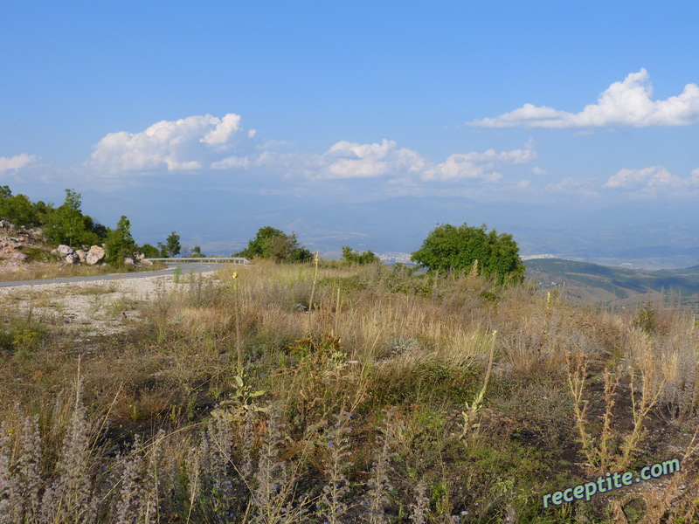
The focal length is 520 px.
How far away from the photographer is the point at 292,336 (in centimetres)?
674

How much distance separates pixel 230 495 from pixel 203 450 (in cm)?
29

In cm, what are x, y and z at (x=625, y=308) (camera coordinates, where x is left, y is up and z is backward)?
(-480, -81, -902)

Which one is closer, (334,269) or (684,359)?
(684,359)

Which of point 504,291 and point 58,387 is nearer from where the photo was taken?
point 58,387

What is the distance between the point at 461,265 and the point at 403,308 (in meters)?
7.95

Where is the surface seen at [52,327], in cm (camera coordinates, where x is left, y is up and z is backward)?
(422, -93, -736)

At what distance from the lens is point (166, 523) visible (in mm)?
2828

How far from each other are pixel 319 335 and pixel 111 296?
21.4 feet

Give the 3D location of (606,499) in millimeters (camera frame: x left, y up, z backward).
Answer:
(-1605, -1480, -3229)

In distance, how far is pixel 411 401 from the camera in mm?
4891

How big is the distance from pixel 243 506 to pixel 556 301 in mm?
7179

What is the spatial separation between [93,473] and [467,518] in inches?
88.2

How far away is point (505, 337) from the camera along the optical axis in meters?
6.87

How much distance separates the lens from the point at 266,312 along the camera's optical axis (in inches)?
294

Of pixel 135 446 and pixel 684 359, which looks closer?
pixel 135 446

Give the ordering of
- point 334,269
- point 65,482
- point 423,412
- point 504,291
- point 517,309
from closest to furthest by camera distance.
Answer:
point 65,482 < point 423,412 < point 517,309 < point 504,291 < point 334,269

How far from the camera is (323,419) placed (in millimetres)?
3932

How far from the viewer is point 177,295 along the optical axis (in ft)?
30.4

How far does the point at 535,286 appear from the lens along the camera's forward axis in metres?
11.2

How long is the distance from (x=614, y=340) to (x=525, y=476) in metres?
5.31

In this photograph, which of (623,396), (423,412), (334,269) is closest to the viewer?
(423,412)

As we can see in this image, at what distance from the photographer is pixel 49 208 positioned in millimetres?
27266
